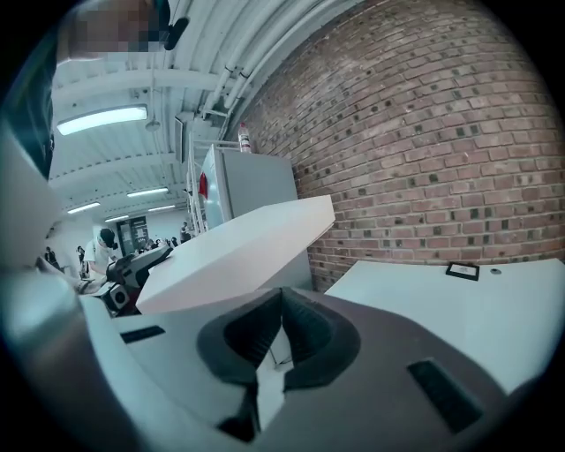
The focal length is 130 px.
[request] Can you tell how far the spot at pixel 260,119 is from the camera? Answer in cm.
[reply] ~122.3 centimetres
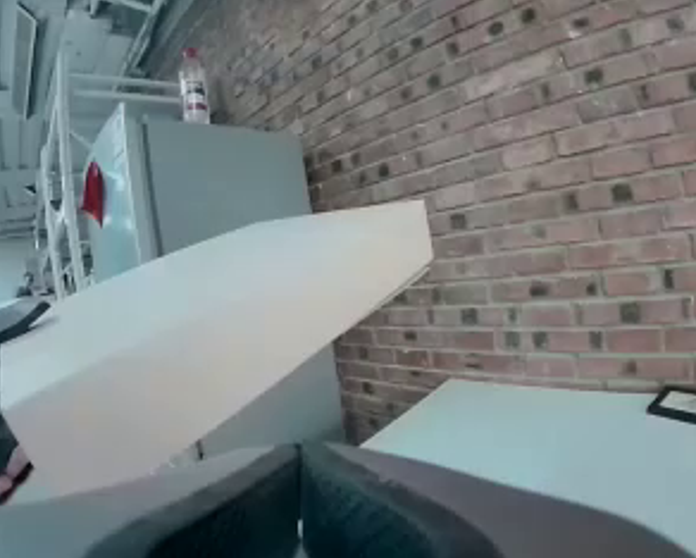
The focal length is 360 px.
[request] Can you tell how far the spot at pixel 361,499 is from the camera? Answer in cm.
[reply] ~8.0 centimetres
